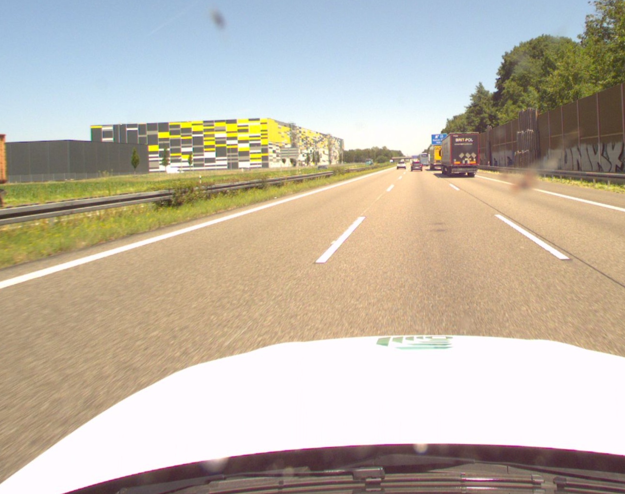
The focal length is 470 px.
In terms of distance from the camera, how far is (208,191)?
18.4m

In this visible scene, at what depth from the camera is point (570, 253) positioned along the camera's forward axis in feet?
23.1

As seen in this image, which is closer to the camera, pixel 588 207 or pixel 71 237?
pixel 71 237

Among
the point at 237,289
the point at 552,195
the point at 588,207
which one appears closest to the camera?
the point at 237,289

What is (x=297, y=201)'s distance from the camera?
65.3ft

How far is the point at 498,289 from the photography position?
540 cm

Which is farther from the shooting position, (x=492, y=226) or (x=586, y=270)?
(x=492, y=226)

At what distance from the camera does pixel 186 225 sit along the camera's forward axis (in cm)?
1308

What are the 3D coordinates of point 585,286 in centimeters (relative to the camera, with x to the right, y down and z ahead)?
(319, 50, 516)

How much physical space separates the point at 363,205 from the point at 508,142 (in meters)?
42.6

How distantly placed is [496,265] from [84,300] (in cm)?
520

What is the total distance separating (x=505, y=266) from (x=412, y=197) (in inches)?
541

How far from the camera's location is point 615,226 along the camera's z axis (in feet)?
30.8

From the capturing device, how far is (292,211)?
15680 mm

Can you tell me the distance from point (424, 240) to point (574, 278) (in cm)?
355

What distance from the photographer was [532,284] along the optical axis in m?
5.51

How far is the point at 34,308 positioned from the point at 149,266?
1981mm

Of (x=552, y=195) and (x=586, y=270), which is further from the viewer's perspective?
(x=552, y=195)

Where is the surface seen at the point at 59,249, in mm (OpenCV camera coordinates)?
(-4513, -52, 9990)

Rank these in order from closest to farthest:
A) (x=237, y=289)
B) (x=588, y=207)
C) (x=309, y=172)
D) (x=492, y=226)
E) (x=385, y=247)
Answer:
(x=237, y=289) → (x=385, y=247) → (x=492, y=226) → (x=588, y=207) → (x=309, y=172)

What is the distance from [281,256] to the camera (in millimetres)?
8249

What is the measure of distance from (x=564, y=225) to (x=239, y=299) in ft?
25.2

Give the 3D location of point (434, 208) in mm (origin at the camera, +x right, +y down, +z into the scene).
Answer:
(3991, -1189, 14980)
